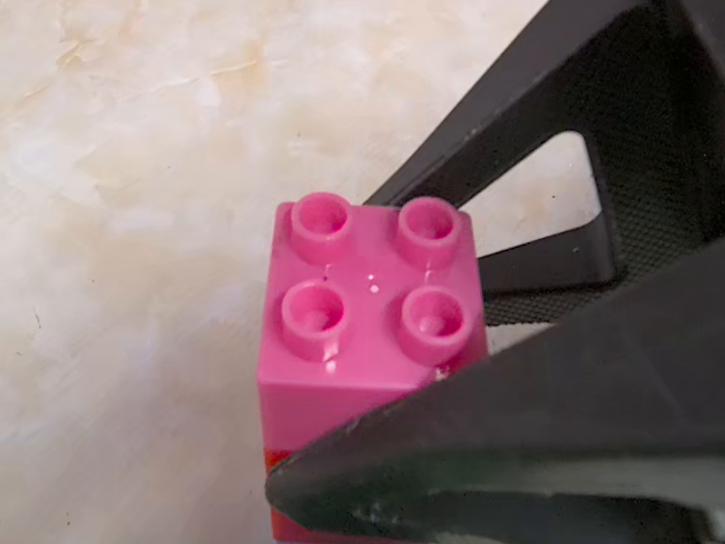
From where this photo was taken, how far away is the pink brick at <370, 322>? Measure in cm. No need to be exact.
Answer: around 9 cm
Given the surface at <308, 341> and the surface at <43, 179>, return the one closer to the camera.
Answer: the surface at <308, 341>
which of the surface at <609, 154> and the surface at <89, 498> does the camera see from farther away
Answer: the surface at <89, 498>
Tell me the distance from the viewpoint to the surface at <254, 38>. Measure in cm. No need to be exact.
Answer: around 36 cm
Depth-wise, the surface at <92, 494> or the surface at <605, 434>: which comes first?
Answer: the surface at <605, 434>
